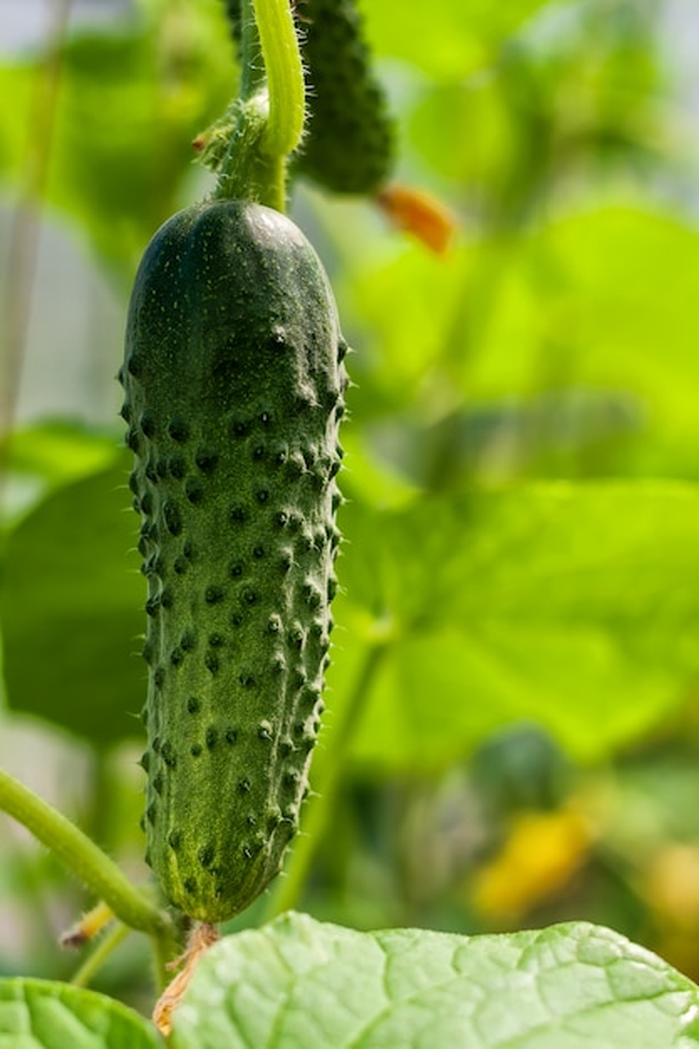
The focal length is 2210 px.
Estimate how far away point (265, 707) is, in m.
0.340
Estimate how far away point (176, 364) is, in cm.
33.9
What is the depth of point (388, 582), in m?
0.490
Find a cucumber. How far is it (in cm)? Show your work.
Position in the image: (230, 537)
Edges: (225, 919), (235, 205)
Apparent size = √((235 - 225)² + (919 - 205)²) = 714 px
True size ≈ 11.0 cm
Depth = focal length · true size / apparent size = 2210 · 11.0 / 714 = 34.0 cm
